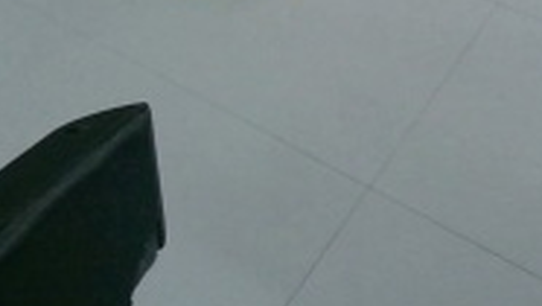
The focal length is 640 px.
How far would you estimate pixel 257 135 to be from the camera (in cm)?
23.0

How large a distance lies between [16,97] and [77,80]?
0.076 ft

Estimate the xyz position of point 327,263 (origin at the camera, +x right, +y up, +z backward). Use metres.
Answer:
(0.018, -0.034, -0.199)

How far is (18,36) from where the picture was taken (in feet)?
0.940

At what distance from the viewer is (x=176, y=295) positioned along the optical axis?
0.207m

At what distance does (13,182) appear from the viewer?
0.252 ft

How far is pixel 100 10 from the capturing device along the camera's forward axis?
28.4 cm

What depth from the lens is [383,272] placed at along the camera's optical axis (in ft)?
0.633

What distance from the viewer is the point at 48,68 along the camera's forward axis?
0.894 feet

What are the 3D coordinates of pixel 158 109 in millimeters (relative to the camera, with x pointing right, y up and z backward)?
(-40, 17, -248)

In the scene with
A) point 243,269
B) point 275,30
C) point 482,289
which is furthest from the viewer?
point 275,30

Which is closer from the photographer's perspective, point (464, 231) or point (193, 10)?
point (464, 231)

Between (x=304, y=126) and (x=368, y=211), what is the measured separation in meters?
0.041

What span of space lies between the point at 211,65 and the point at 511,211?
0.416ft

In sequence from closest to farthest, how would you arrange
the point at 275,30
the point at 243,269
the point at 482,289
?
the point at 482,289, the point at 243,269, the point at 275,30

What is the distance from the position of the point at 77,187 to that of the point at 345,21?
18.8cm

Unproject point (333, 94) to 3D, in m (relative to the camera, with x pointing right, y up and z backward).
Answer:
(0.023, 0.021, -0.232)

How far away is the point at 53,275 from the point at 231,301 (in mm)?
132

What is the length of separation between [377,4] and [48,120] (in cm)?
13.2

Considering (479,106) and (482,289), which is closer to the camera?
(482,289)

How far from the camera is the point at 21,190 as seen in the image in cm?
7.4

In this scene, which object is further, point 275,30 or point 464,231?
point 275,30

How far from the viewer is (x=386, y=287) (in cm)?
19.0
